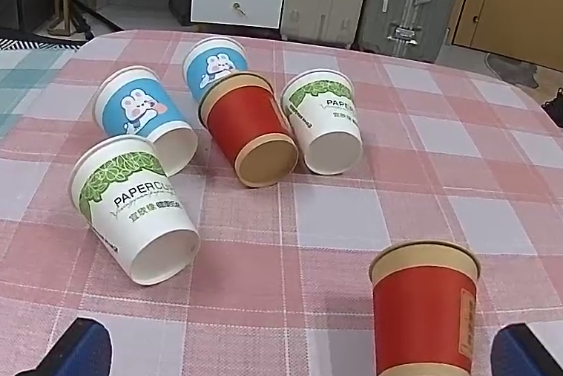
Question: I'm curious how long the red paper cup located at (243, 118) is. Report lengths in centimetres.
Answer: 10 cm

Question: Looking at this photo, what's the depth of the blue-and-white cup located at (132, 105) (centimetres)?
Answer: 36 cm

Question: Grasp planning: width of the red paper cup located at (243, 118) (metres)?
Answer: 0.06 m

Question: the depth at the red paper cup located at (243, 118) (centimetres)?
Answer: 38 cm

